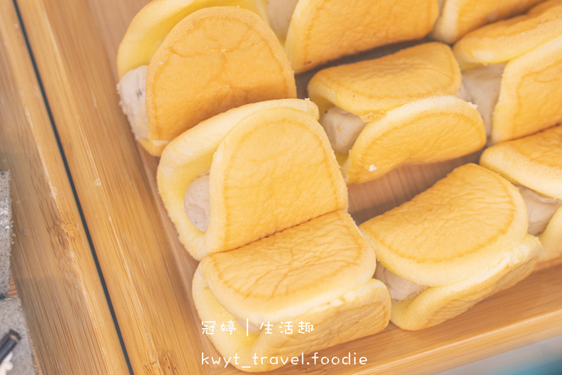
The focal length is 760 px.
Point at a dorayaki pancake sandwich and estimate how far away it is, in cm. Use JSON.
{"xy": [248, 175], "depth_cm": 33.1}
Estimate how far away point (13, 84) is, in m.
0.348
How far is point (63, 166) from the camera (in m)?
0.349
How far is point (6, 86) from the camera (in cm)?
34.9
